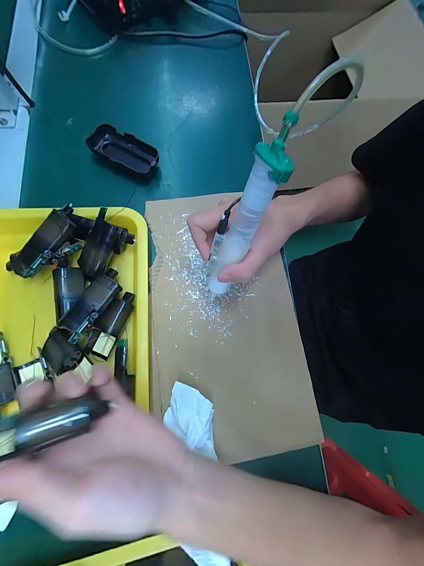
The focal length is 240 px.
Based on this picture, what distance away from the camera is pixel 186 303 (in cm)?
33.2

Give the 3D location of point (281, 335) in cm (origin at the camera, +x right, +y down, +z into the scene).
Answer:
(9.6, 7.3, 32.9)

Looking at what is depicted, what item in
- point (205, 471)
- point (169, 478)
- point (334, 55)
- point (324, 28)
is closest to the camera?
point (169, 478)

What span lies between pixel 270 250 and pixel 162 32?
1.724 feet

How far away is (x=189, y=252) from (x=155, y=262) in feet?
0.169

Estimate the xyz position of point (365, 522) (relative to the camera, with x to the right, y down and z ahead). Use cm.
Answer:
(15.0, 23.3, 23.1)

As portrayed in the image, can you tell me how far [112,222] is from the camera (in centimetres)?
32.8

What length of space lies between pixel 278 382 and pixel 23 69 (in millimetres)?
848

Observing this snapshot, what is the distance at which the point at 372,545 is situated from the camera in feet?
0.710

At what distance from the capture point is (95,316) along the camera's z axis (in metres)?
0.288

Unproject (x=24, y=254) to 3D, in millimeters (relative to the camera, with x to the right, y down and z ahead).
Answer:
(-235, -35, 297)

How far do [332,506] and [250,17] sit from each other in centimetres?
120.0

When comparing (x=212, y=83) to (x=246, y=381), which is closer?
(x=246, y=381)

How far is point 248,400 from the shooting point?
307mm

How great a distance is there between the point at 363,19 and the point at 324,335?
1071 millimetres

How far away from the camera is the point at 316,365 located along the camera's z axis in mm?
369

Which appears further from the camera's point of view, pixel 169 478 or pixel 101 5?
pixel 101 5

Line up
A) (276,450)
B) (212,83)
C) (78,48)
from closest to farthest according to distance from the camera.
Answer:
(276,450) → (78,48) → (212,83)

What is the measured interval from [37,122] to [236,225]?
0.419 m

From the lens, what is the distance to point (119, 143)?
15.41 inches

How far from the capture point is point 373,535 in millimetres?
222

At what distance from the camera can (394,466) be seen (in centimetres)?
100.3
